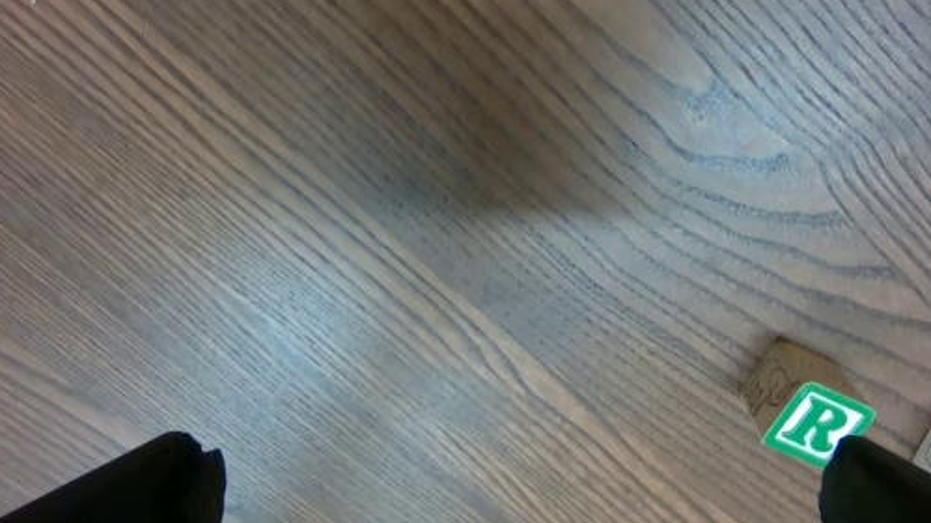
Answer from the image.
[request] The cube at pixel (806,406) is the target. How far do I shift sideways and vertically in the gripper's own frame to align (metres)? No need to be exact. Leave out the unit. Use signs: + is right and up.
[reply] [0.11, -0.07]
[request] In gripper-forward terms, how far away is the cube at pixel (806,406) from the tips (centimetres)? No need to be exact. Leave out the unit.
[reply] 10
